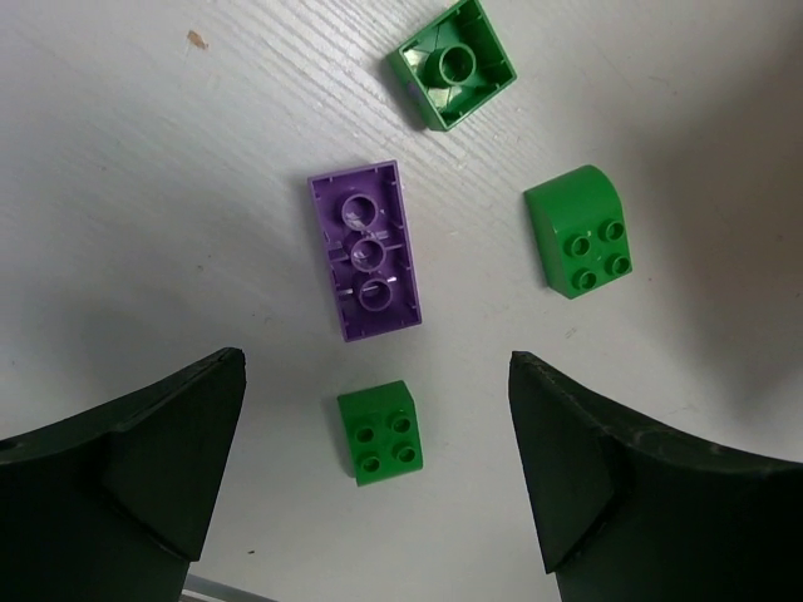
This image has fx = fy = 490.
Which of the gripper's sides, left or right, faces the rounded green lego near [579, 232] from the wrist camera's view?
right
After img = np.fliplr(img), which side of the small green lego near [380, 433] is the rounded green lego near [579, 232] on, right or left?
left
